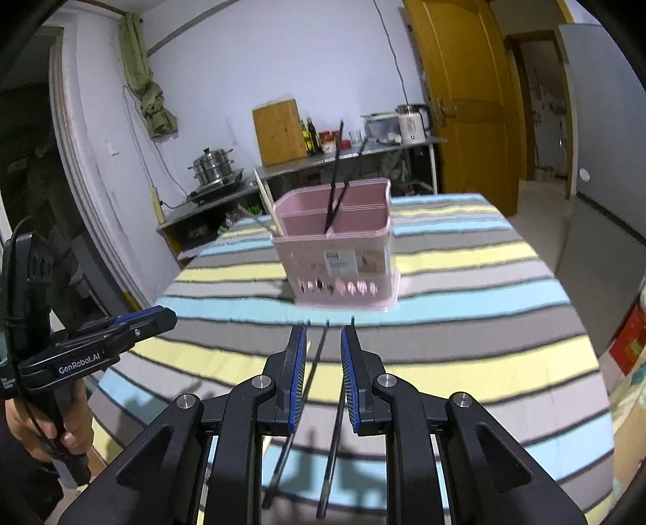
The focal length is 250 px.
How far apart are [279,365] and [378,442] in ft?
0.516

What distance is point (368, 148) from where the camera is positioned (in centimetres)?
132.5

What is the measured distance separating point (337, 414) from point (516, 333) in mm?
213

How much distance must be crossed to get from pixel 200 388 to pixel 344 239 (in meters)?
0.255

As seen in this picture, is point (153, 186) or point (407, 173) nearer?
point (153, 186)

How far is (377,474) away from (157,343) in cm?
39.0

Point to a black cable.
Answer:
(9, 285)

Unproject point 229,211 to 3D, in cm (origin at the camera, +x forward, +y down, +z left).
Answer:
(142.2, -36.5, 55.5)

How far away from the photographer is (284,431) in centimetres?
6.5

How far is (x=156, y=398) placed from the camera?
256 mm

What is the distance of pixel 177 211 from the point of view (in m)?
1.410

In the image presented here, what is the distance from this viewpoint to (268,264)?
1.536ft

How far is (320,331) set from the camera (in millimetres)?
304

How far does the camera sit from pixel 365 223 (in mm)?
292

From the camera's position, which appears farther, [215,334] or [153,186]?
[153,186]

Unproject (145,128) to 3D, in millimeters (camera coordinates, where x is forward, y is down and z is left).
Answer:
(1187, -990, 1214)

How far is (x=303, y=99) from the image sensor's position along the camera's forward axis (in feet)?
4.609

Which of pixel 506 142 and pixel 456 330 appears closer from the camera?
pixel 456 330
